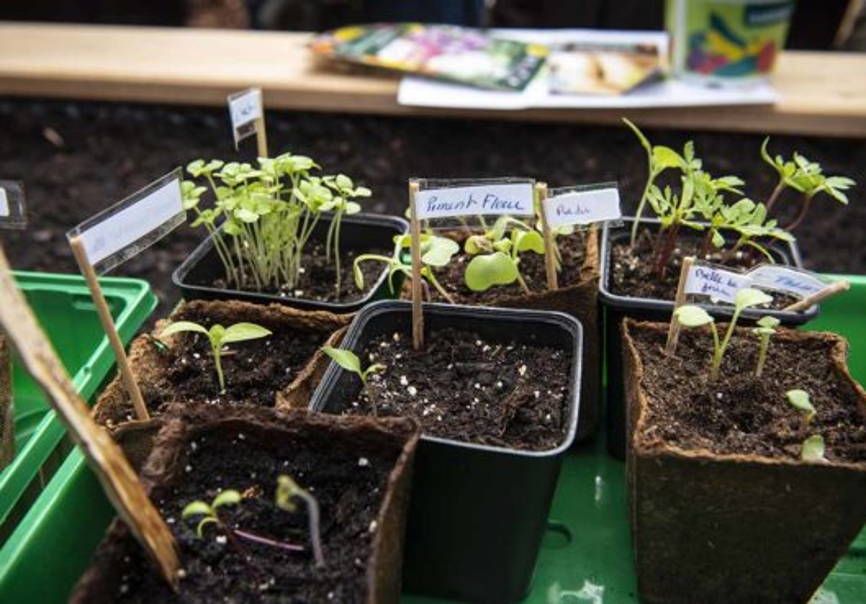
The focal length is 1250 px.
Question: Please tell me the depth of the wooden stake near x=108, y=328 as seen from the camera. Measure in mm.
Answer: about 449 millimetres

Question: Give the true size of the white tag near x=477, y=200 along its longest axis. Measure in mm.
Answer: about 47 millimetres

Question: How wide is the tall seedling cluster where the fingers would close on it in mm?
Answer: about 77 millimetres

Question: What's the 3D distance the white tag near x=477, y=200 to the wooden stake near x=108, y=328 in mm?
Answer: about 149 millimetres

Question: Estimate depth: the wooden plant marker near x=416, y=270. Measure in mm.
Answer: about 487 millimetres

